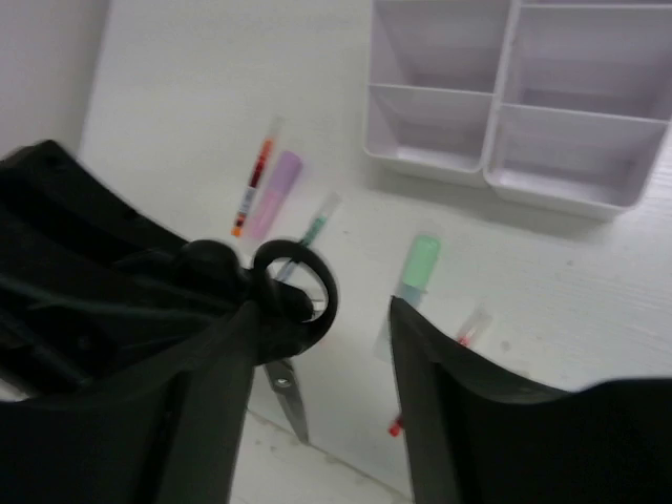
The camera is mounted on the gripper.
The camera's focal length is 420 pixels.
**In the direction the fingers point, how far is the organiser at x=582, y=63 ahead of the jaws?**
Roughly 7.7 inches.

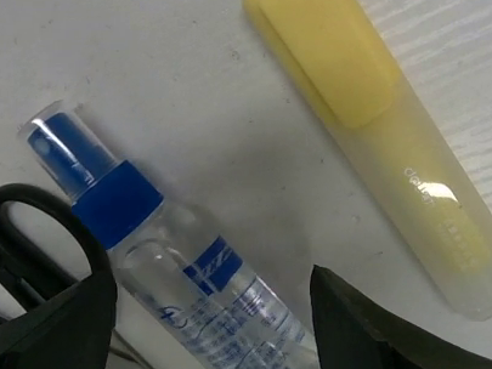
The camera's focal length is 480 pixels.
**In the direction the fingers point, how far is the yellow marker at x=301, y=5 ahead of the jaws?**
Roughly 1.2 inches.

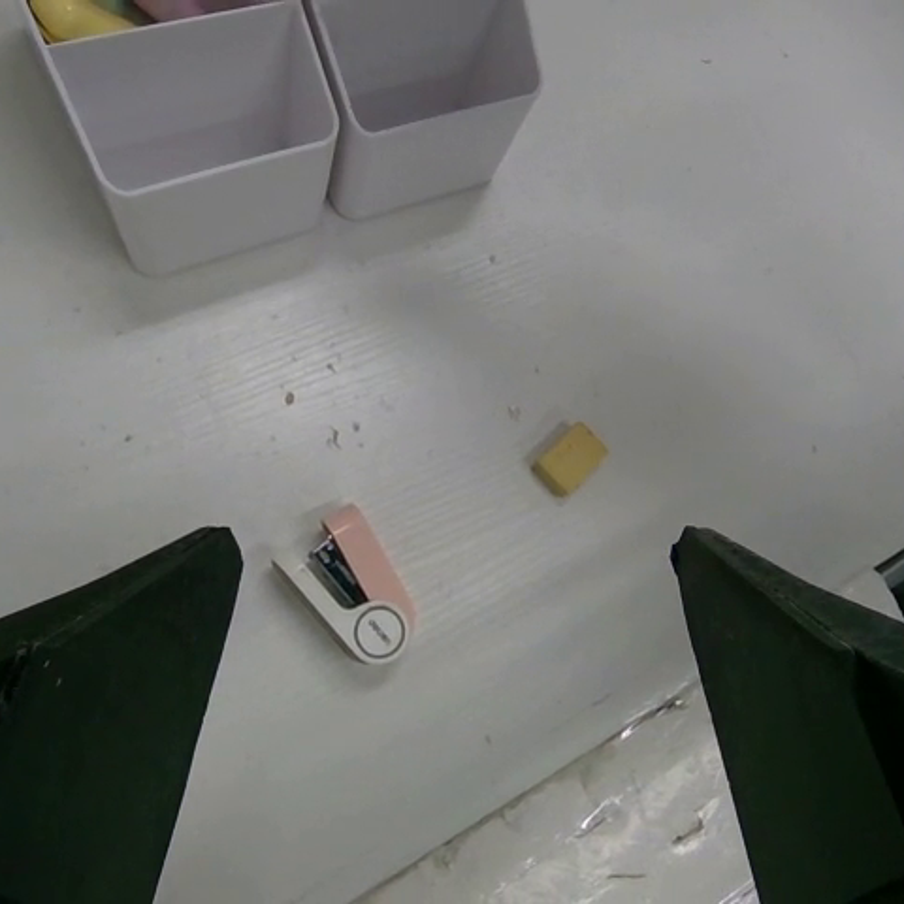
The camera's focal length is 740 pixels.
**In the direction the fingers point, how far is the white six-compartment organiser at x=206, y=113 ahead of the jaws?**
Roughly 9.0 inches.

